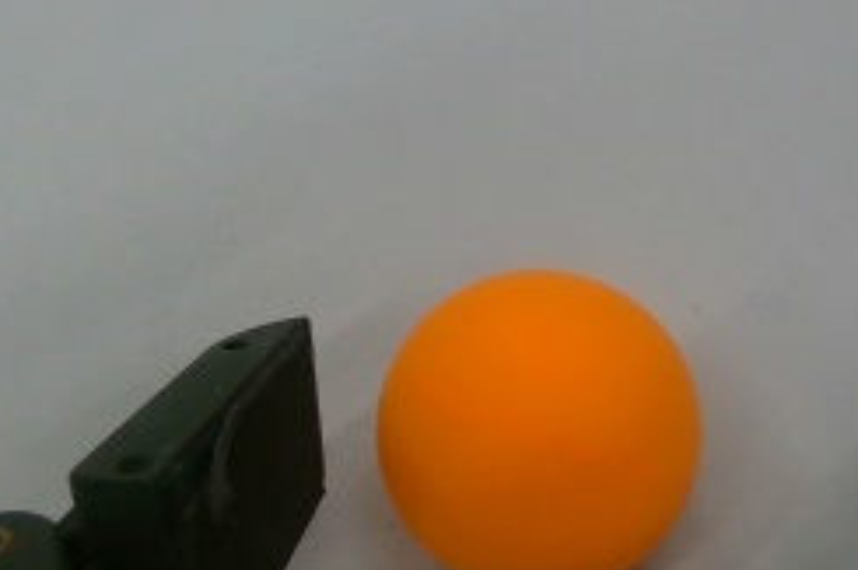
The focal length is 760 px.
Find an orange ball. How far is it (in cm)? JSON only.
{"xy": [541, 414], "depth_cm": 8.3}
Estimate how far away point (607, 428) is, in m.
0.084
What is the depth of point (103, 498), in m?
0.061
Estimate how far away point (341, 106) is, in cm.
14.5
